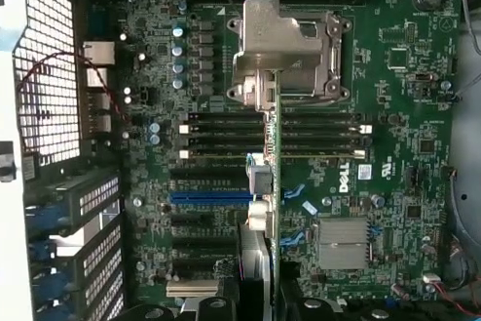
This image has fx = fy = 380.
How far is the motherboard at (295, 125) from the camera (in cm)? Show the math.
Real size ≈ 27.9 cm
Opposite edges: (125, 125), (450, 125)
Size in pixels = 450 − 125 = 325 px
Distance = focal length × real size ÷ size in pixels = 380 × 27.9 ÷ 325 = 32.6 cm
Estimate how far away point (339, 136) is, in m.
0.325
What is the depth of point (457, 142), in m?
0.348
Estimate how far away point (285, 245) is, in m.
0.337
